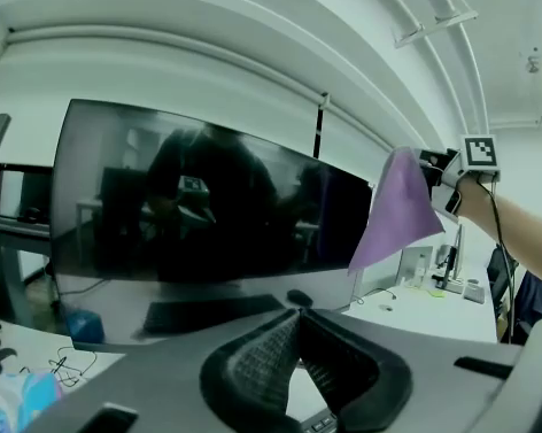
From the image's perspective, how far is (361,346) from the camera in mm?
54

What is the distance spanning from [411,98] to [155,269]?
158.6cm

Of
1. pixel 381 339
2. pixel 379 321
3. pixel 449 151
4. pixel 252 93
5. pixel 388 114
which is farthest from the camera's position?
pixel 388 114

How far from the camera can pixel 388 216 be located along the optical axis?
288 millimetres

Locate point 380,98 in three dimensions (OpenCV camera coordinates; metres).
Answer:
(0.638, -0.738, 0.811)

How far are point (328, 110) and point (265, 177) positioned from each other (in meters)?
0.898

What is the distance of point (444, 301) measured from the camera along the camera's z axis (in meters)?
0.638

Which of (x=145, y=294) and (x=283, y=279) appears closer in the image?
(x=145, y=294)

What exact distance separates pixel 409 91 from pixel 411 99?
8.6 centimetres

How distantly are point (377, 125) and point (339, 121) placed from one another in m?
0.326

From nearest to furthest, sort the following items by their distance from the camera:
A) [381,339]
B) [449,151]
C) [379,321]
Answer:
1. [381,339]
2. [449,151]
3. [379,321]

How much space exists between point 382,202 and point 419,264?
1.032 m

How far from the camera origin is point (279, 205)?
31.3cm

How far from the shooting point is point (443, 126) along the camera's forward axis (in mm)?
1177

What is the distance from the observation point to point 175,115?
22.4 cm

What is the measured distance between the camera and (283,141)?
800 mm

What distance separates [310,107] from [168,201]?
0.924 metres

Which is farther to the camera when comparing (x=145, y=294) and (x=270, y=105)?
(x=270, y=105)

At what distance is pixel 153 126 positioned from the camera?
8.41 inches

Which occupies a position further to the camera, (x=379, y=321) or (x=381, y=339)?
(x=379, y=321)

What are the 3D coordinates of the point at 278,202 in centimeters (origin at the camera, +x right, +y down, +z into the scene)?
(1.3, -2.5, 31.1)

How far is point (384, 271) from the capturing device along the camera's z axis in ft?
4.077

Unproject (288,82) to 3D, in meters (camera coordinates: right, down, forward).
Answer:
(0.068, -0.682, 0.756)
